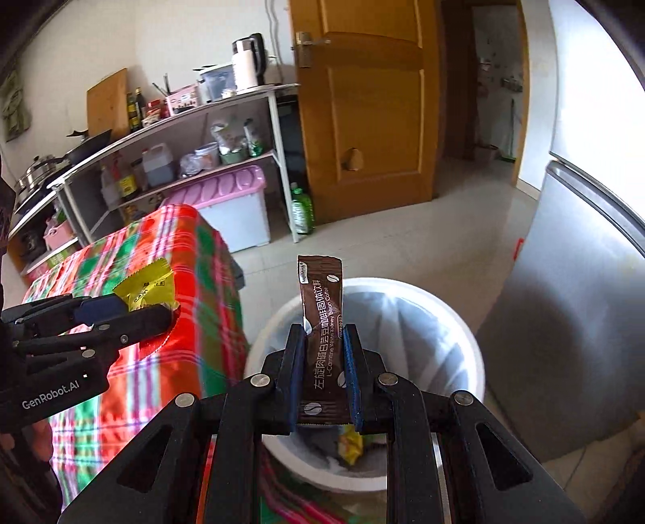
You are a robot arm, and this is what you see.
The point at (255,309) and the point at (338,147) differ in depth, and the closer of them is the point at (255,309).
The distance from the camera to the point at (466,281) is 934 mm.
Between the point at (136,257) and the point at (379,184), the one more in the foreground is the point at (136,257).
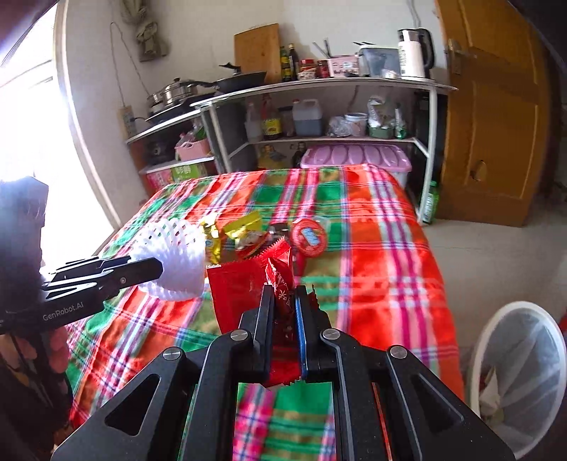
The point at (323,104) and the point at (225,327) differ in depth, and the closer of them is the point at (225,327).
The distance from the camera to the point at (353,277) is 222 mm.
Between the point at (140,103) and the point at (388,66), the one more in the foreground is the point at (388,66).
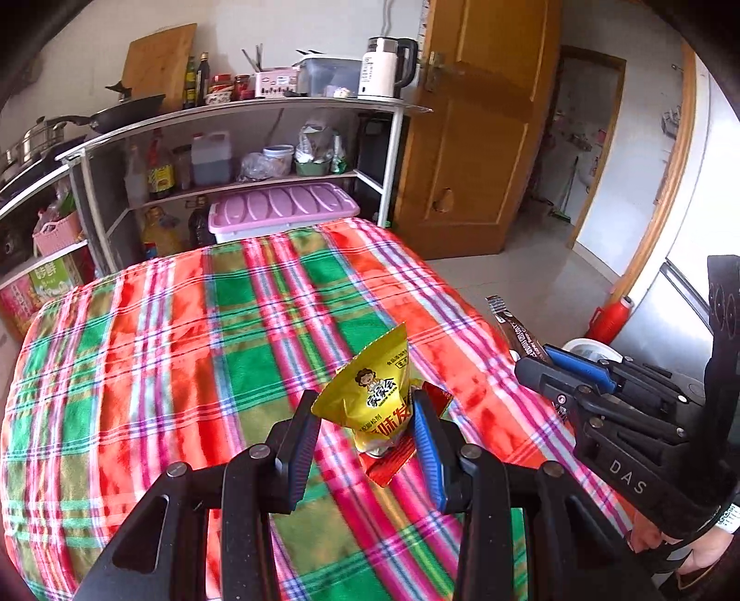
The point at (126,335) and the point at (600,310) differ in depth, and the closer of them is the point at (126,335).
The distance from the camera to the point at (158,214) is 886 mm.
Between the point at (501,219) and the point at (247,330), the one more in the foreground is the point at (247,330).
